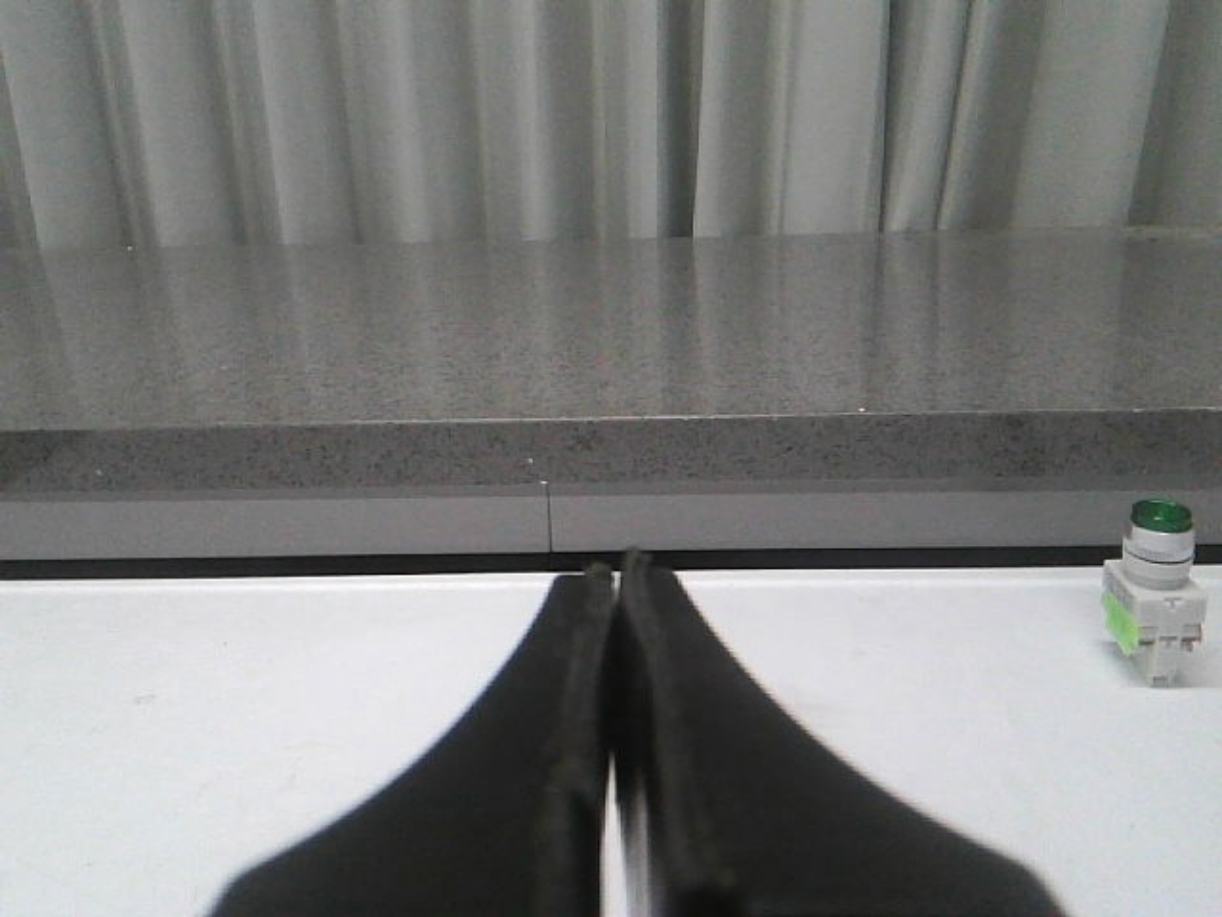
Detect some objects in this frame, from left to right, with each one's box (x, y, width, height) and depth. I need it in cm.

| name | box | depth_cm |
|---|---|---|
| gray curtain | [0, 0, 1222, 248] | 108.9 |
| white bottle with green cap | [1104, 499, 103, 187] | 42.0 |

